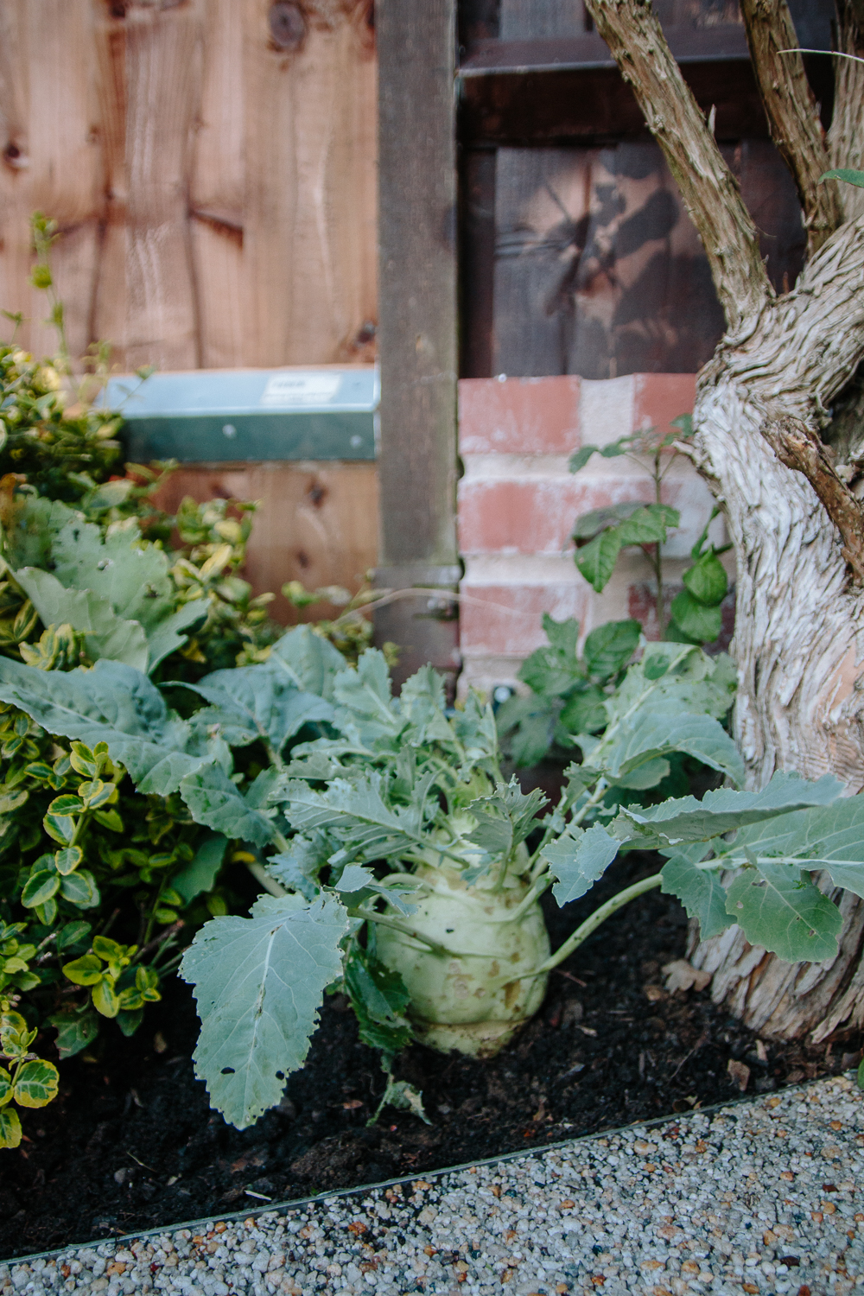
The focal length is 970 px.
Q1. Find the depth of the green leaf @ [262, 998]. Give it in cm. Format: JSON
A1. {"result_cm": 46.1}

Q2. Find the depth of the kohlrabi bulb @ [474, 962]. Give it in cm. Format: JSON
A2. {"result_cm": 56.2}

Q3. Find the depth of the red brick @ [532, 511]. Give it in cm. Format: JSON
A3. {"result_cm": 76.9}

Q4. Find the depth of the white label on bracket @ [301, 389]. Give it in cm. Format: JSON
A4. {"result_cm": 84.7}

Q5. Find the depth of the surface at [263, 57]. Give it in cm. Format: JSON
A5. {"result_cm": 83.7}

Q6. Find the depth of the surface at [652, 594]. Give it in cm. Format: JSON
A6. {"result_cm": 76.9}

